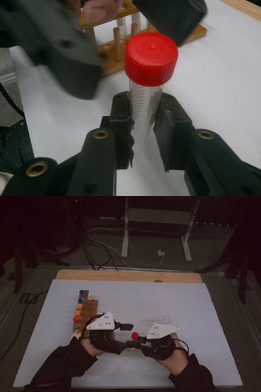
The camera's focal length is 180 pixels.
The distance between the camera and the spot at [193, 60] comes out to 0.321 m.
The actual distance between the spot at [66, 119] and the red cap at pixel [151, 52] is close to 0.223 m.
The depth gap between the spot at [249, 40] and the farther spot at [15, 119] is 0.658 m.
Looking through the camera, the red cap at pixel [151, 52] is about 0.055 m away.
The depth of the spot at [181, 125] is 0.072 m.
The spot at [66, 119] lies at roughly 0.250 m from the camera.
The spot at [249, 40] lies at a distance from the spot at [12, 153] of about 0.482 m.
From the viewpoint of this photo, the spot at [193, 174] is 0.070 m away.
